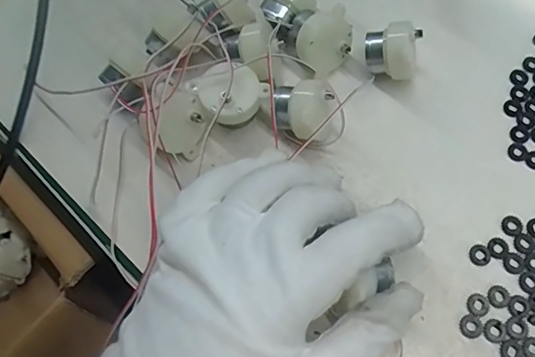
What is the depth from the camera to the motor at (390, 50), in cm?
27.0
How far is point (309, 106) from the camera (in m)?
0.24
